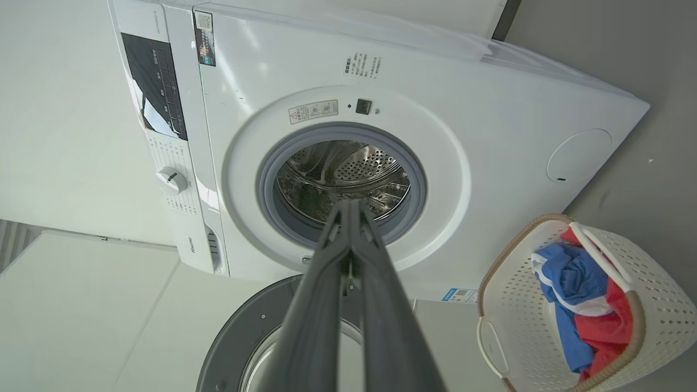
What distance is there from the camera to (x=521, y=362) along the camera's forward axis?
498mm

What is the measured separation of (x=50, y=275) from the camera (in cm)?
129.7

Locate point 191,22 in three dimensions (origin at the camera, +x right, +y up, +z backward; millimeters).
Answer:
(-200, 222, -340)

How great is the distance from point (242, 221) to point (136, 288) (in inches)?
45.10

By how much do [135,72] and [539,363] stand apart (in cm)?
86.1

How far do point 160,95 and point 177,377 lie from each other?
1.13 metres

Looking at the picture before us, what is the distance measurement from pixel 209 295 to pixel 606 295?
1435 millimetres

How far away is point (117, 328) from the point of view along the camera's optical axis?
1.14m

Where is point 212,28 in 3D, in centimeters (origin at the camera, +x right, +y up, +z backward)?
(-17.4, 21.6, -34.4)

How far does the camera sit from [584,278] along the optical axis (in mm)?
385

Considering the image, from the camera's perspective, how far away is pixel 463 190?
52.0 centimetres

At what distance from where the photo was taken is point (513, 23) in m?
0.83

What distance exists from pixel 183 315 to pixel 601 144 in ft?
5.09

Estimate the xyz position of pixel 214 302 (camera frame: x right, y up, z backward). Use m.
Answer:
(-0.631, -0.520, -1.275)

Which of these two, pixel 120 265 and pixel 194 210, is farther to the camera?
pixel 120 265

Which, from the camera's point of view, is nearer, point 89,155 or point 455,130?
point 455,130

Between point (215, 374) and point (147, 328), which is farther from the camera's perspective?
point (147, 328)

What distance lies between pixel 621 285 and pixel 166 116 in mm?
679

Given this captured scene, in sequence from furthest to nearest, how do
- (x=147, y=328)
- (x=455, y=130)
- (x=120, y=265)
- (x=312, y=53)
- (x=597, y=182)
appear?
(x=120, y=265)
(x=147, y=328)
(x=597, y=182)
(x=455, y=130)
(x=312, y=53)

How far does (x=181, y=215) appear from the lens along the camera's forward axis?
0.57 m

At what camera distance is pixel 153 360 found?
105.7 centimetres

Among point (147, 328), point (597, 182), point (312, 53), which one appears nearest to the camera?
point (312, 53)

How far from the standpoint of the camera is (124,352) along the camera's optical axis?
106.6cm
